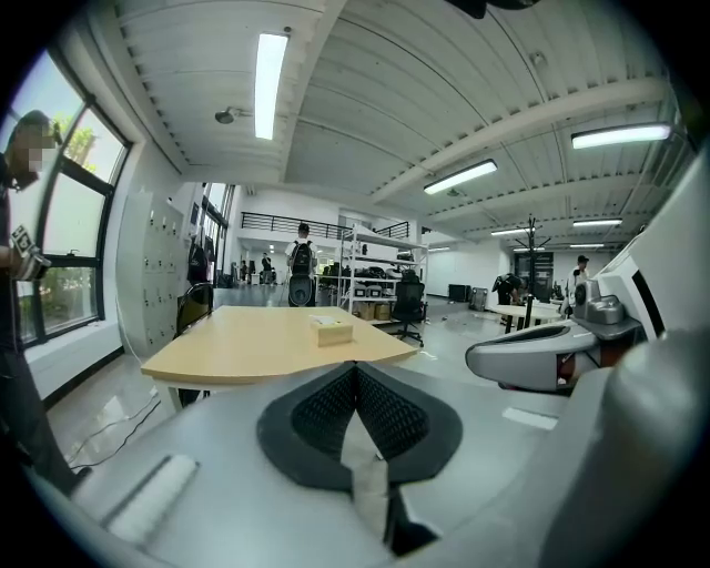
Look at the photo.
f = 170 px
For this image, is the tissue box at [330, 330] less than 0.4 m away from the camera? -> No
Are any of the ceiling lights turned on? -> Yes, several of the ceiling lights are on.
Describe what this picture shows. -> A fisheye view from a robot's gripper shows a bright, open workspace with a light wooden table holding a small yellowish box, lockers and windows on the left, shelves behind, and several people around the room.
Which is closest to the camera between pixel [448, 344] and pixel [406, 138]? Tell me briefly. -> The closer one is pixel [406, 138].
